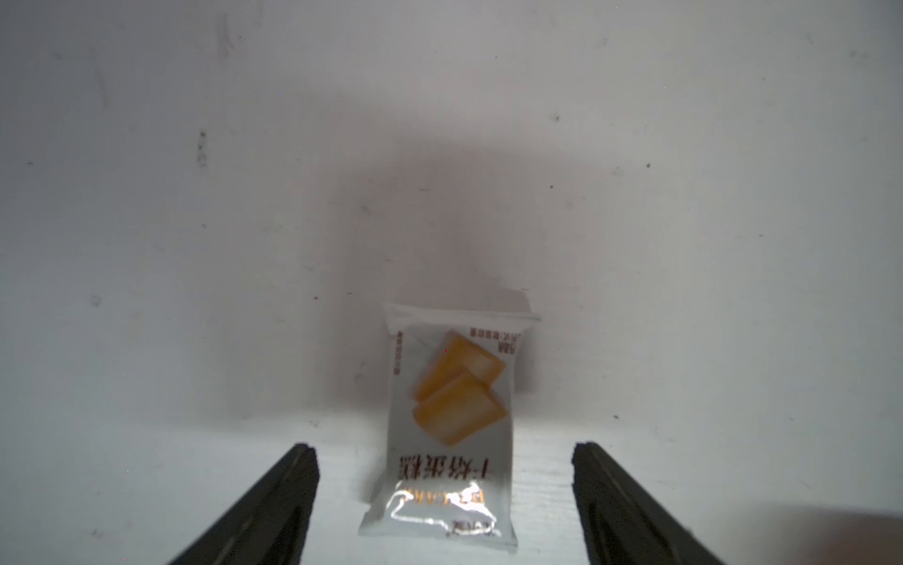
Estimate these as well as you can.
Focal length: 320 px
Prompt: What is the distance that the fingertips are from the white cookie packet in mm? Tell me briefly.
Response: 16 mm.

